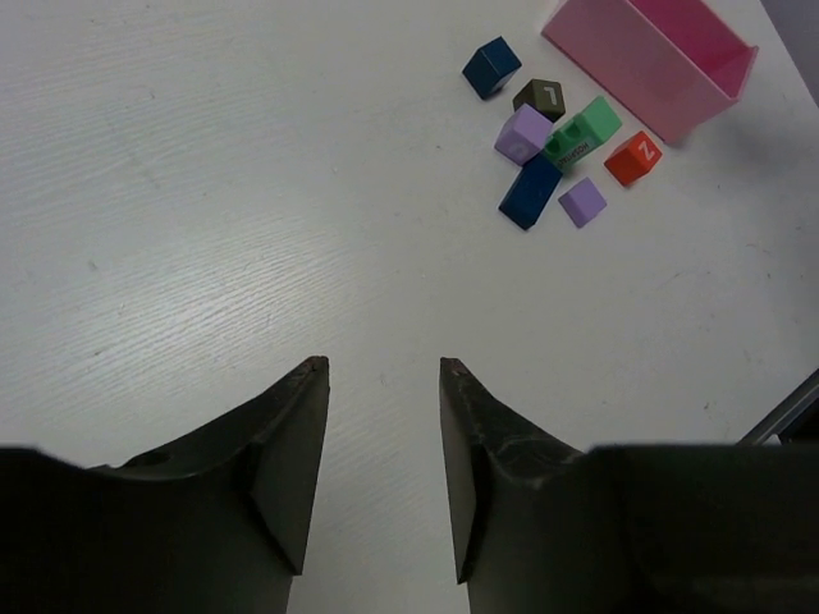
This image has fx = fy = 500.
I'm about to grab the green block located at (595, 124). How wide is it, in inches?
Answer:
about 1 inch
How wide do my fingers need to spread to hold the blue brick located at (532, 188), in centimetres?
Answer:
about 3 centimetres
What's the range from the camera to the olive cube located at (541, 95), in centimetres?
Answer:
about 41 centimetres
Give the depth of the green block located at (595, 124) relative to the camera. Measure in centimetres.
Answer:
about 38 centimetres
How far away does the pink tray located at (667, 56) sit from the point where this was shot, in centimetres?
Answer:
about 42 centimetres
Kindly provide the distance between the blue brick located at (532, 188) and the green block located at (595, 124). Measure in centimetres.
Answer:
about 6 centimetres
